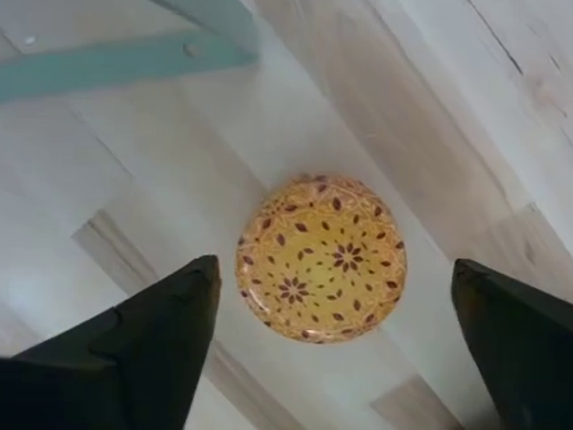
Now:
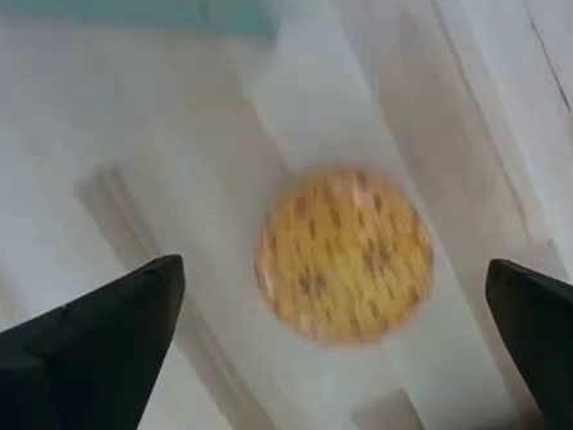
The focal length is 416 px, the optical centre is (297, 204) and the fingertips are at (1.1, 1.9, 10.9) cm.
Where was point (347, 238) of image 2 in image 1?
[316, 244]
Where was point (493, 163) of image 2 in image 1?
[459, 143]
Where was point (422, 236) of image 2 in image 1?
[389, 230]
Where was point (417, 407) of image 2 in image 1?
[436, 390]
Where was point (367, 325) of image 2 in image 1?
[354, 321]
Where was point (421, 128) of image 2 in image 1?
[381, 124]
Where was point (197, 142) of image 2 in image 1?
[173, 175]
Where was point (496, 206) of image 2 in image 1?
[473, 184]
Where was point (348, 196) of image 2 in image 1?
[309, 204]
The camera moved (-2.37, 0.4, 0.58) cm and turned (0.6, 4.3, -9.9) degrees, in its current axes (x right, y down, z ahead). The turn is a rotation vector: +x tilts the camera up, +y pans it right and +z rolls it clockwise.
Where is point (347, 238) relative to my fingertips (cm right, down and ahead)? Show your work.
Same point in image 1: (316, 244)
Lens distortion: small
Corrected for the turn = (316, 244) rotated by (-0.6, -4.3, 9.9) degrees = (277, 248)
Parallax in x = 277 - 347 = -70 px
Pixels from centre = 277 - 297 = -20 px
Depth = (focal length × move right - pixels from centre × move ahead) / parallax = (416 × (-2.37) - (-20) × 0.58) / (-70) = (-985.92 - (-11.6)) / (-70) = -974.32 / (-70) = 13.9 cm
Right of the camera = (x - centre x) × depth / focal length = (347 - 297) × 13.9 / 416 = 1.7 cm
Down from the camera = (y - centre y) × depth / focal length = (238 - 204) × 13.9 / 416 = 1.1 cm
Offset = (right, down, depth) - fingertips = (1.7, 1.1, 13.9) - (1.1, 1.9, 10.9) = (0.6, -0.8, 3.0) cm
Between the fingers? no
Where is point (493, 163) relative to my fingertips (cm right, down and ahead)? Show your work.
Same point in image 1: (459, 143)
Lens distortion: small
Corrected for the turn = (459, 143) rotated by (-0.6, -4.3, 9.9) degrees = (431, 174)
Parallax in x = 431 - 493 = -62 px
Pixels from centre = 431 - 297 = 134 px
Depth = (focal length × move right - pixels from centre × move ahead) / parallax = (416 × (-2.37) - 134 × 0.58) / (-62) = (-985.92 - 77.72) / (-62) = -1063.64 / (-62) = 17.2 cm
Right of the camera = (x - centre x) × depth / focal length = (493 - 297) × 17.2 / 416 = 8.1 cm
Down from the camera = (y - centre y) × depth / focal length = (163 - 204) × 17.2 / 416 = -1.7 cm
Offset = (right, down, depth) - fingertips = (8.1, -1.7, 17.2) - (1.1, 1.9, 10.9) = (7.0, -3.6, 6.3) cm
Between the fingers? no
